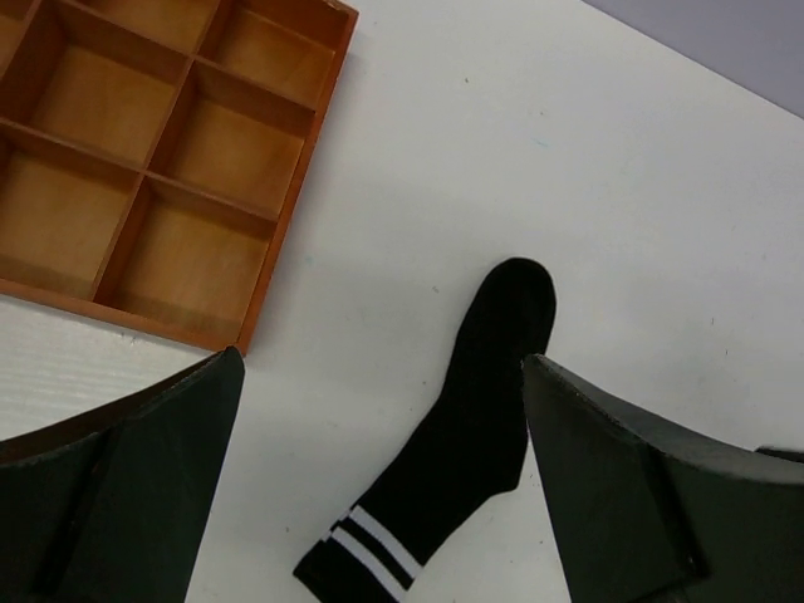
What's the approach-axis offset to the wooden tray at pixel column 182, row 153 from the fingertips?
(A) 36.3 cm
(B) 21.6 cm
B
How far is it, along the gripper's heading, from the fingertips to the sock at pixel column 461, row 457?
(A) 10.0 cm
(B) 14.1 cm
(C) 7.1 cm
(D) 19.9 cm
C
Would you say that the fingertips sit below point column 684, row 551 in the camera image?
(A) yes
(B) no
B
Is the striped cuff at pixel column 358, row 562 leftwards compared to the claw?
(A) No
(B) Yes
B
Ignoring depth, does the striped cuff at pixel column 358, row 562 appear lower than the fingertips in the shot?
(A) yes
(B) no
A
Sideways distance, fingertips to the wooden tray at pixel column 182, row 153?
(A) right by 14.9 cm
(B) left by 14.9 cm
B
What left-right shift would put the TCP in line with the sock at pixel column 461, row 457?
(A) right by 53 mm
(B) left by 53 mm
A
